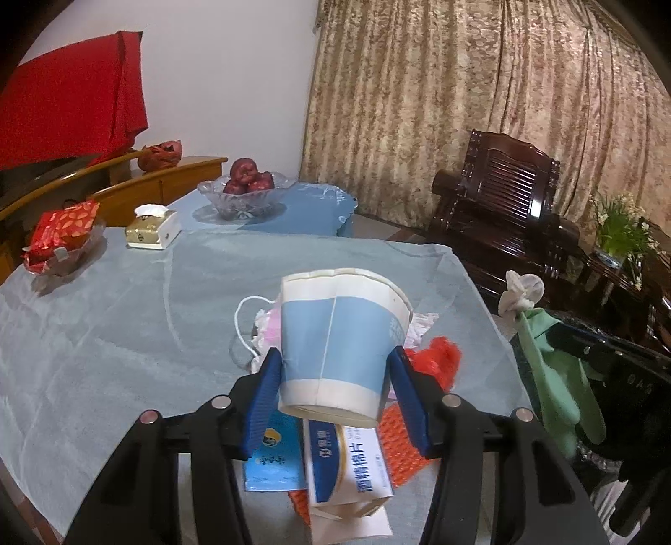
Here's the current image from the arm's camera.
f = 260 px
> Give a pixel on a red plastic bag, and its distance along the optical axis in m.
(436, 361), 0.231 m
> Depth estimate for the spot at pixel (500, 167), please.
Looks like 1.356 m.
> Can you see a grey-clothed table?
Yes
> Out of the spot at pixel (195, 269) and the dark wooden armchair, which is closer in?
Should be the spot at pixel (195, 269).
> how far away is the tissue box from the camera in this shot
Depth: 0.421 m.
